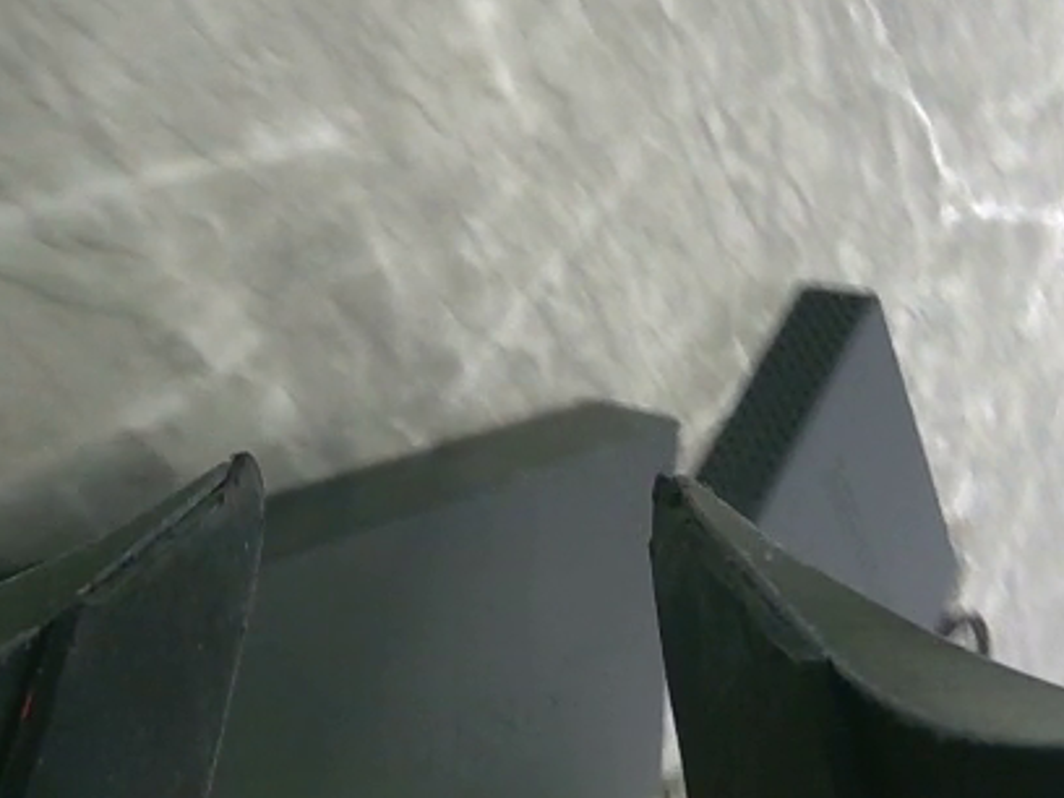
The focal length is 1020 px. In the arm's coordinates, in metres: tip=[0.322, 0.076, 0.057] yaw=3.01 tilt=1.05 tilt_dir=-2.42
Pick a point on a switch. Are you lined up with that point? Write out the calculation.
Switch: at (418, 702)
Going straight down, the gripper lands at: (262, 437)
Error right in the image ≈ 0.014 m
Error up in the image ≈ -0.047 m
Image right, in the arm's axes = (cos(yaw), sin(yaw)) = (cos(3.01), sin(3.01)) = (-0.991, 0.131)
Image up, in the arm's axes = (-sin(yaw), cos(yaw)) = (-0.131, -0.991)
Move = error right × image right + error up × image up = 0.014 × (-0.991, 0.131) + (-0.047) × (-0.131, -0.991) = (-0.008, 0.048) m
New position = tip + move = (0.322, 0.076) + (-0.008, 0.048) = (0.314, 0.124) m
Distance to move = √((-0.008)² + 0.048²) = 0.049 m
Lined up (within 0.02 m)? 0.049 ≥ 0.02, so no
